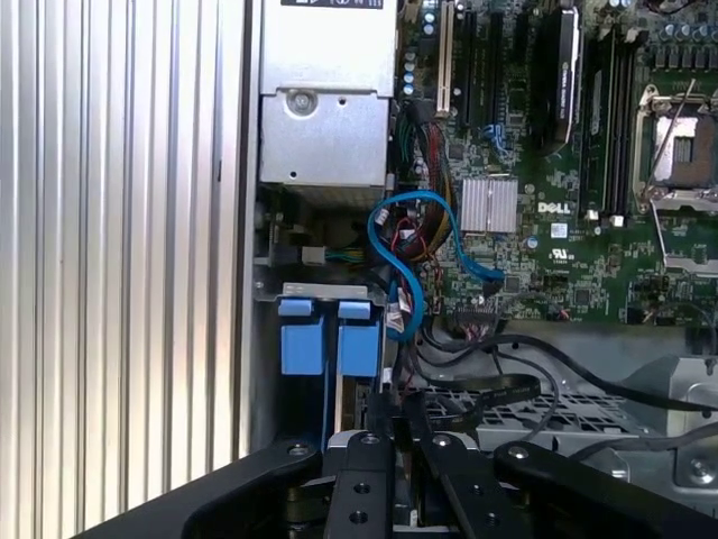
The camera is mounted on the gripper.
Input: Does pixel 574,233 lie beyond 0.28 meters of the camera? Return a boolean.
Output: True
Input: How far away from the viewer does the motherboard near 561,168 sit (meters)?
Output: ~0.358 meters
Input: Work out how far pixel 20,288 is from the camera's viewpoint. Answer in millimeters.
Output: ~387 millimeters
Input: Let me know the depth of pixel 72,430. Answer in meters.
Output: ~0.389 meters
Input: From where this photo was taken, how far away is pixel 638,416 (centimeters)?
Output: ~30.9 centimeters
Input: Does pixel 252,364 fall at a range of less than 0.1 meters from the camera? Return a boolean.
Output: False
